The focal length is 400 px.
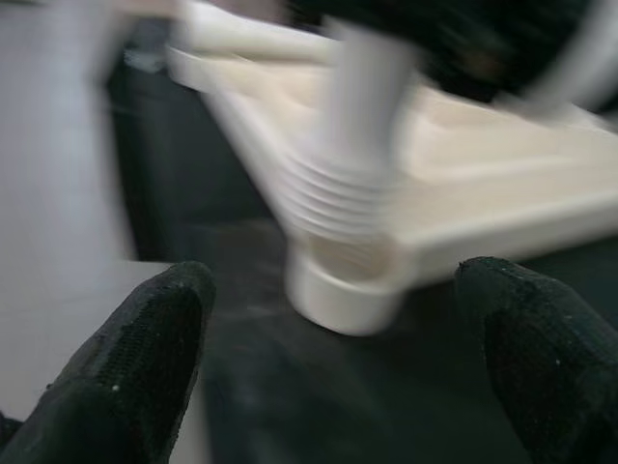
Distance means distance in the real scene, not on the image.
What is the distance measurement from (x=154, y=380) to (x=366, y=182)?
96mm

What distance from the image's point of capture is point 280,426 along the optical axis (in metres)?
0.163

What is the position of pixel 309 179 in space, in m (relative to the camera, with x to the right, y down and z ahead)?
(-0.001, -0.019, 0.144)

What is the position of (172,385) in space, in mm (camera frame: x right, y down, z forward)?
(-26, 28, 72)

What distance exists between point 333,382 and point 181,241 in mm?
128

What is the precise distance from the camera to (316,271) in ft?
0.609

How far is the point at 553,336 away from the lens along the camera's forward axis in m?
0.066

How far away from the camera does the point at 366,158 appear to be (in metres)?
0.135

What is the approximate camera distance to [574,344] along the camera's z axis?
63 millimetres

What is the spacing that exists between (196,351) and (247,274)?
0.143 meters

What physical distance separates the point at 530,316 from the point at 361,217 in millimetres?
82

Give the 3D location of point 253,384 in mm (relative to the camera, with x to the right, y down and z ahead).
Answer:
(-27, 69, 176)

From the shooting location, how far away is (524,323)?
0.236 ft

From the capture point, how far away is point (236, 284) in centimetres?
22.0

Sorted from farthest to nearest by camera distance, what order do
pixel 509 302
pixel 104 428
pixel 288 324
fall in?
pixel 288 324 → pixel 509 302 → pixel 104 428

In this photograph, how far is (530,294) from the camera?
0.241 feet

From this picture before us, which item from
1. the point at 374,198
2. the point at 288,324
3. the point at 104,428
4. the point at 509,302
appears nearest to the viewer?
the point at 104,428

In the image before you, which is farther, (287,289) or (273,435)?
(287,289)

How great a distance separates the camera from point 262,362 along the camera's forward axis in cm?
18.5

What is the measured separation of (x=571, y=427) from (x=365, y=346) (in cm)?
13.9

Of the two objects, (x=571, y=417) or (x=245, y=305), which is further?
(x=245, y=305)

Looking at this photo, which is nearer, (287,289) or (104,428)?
(104,428)
